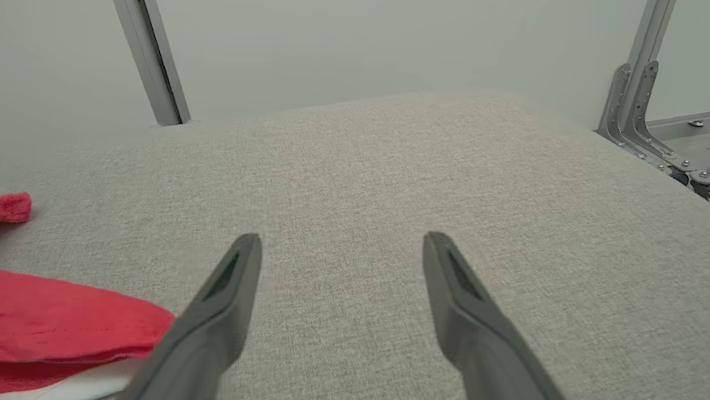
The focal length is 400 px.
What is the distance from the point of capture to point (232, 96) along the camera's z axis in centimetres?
78.1

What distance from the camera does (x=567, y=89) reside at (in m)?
0.95

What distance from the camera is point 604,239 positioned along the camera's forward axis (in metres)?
0.26

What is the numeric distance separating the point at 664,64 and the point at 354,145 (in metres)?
0.99

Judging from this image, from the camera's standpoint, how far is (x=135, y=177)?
33.1cm

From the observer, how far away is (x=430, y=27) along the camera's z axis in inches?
31.44

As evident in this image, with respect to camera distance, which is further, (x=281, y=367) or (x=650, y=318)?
(x=650, y=318)

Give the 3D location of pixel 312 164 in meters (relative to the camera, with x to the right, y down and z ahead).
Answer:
(-0.036, -0.029, 0.337)

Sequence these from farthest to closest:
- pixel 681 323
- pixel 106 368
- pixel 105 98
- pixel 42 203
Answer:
pixel 105 98 > pixel 42 203 > pixel 681 323 > pixel 106 368

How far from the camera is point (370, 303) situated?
215 millimetres

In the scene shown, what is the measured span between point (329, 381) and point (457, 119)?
31.2 centimetres

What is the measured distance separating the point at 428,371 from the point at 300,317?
69mm

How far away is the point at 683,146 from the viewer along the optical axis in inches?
40.56

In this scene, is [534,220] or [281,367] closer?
[281,367]

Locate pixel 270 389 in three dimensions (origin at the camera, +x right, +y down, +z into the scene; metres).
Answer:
(-0.038, 0.086, 0.178)

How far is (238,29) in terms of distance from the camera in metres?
0.72

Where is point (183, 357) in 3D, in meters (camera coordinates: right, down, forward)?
(-0.030, 0.028, 0.068)

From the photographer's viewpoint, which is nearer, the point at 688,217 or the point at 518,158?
the point at 688,217

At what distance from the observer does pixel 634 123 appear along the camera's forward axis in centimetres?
104.4

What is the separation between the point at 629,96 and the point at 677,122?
208 millimetres

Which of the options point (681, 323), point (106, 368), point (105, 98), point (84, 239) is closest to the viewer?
point (106, 368)

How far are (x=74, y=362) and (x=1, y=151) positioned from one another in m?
0.79

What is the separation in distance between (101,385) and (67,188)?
214mm
